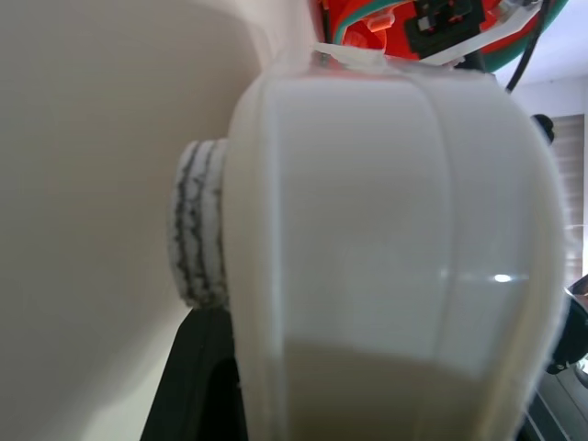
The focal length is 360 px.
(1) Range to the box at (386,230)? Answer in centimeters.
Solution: approximately 5.6 centimeters
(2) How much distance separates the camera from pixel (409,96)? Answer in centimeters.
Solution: approximately 6.3 centimeters
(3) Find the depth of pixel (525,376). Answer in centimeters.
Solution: approximately 6.1 centimeters
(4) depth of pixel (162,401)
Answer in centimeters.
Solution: approximately 6.3 centimeters
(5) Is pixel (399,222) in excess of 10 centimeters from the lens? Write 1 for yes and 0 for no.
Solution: 0
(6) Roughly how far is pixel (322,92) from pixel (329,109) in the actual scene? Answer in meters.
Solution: approximately 0.004 meters
